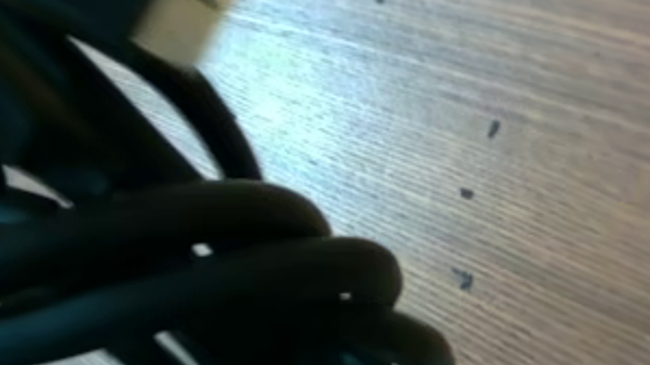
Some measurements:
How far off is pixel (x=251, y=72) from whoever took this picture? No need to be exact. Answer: 0.31 meters
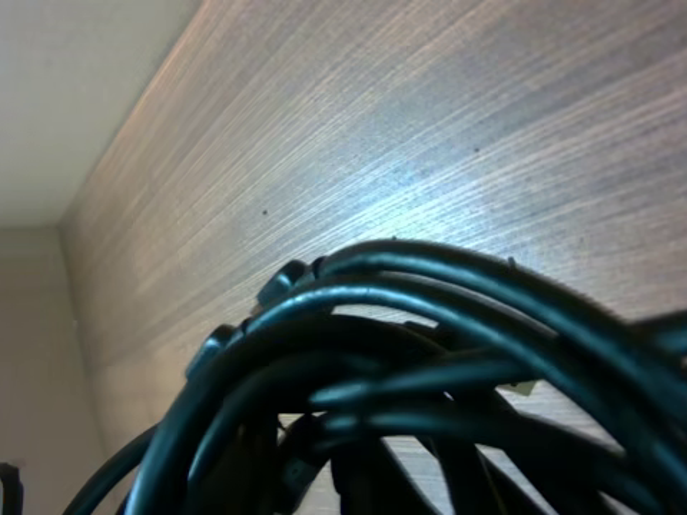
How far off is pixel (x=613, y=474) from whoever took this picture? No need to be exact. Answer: 0.07 meters
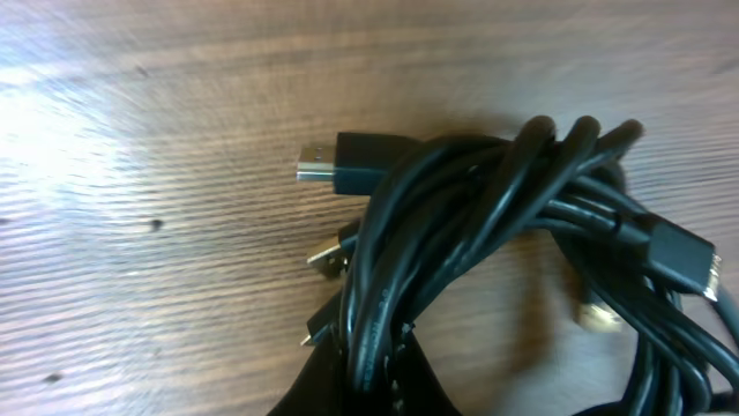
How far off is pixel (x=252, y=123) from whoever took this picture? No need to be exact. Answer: 0.11 meters
